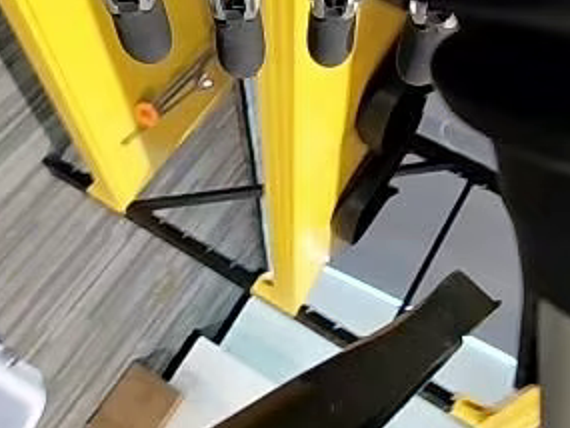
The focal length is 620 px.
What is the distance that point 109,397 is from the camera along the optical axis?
2.011 metres

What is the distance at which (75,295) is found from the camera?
160.1 cm

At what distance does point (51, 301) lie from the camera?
151.3 cm

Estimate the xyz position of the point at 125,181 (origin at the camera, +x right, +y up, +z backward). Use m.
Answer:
(-0.307, 0.064, -1.198)

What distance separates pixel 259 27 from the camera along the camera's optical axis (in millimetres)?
192

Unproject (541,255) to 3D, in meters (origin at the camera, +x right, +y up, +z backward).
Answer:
(0.028, -0.004, -0.068)

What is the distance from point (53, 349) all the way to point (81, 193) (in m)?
0.436

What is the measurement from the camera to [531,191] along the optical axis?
0.065m

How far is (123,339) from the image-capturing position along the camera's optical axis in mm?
1956

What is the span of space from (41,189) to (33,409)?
0.739m

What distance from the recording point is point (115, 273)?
1739mm

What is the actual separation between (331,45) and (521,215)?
0.137m

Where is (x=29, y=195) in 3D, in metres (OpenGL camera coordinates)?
(-0.530, 0.040, -1.292)

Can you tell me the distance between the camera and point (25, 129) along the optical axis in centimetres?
120.5

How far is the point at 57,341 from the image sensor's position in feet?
5.287
